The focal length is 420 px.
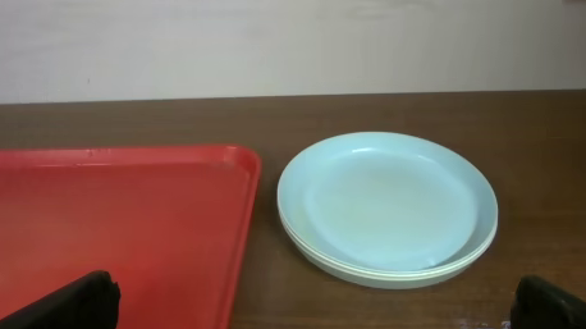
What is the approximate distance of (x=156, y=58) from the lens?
1.950 ft

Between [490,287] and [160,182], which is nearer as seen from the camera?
[490,287]

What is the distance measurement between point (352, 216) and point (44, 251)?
0.862 ft

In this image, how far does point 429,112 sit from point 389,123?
0.063 meters

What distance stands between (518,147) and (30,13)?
25.67 inches

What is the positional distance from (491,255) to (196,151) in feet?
1.017

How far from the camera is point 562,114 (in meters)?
0.514

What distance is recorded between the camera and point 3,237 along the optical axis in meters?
0.379

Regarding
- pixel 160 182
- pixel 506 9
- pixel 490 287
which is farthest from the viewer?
pixel 506 9

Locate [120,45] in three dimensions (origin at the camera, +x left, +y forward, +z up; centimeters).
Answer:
(24.2, 58.7, 16.8)

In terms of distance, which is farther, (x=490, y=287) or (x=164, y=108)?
(x=164, y=108)

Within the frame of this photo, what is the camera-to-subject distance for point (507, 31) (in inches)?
21.26

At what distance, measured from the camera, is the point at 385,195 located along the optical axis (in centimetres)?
38.6

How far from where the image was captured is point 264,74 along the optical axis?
598 millimetres

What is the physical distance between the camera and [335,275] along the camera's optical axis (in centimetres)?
31.3

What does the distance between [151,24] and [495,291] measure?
1.705ft

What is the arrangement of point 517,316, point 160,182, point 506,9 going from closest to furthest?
point 517,316 → point 160,182 → point 506,9

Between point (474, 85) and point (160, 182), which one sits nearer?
point (160, 182)

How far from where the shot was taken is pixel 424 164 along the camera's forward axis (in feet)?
1.335

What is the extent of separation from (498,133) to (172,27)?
0.447 metres

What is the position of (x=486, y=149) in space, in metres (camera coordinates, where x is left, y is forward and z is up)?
(-0.218, 0.454, 0.017)

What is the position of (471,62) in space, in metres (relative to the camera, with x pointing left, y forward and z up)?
(-0.253, 0.567, 0.145)

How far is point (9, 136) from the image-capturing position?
1.806 ft
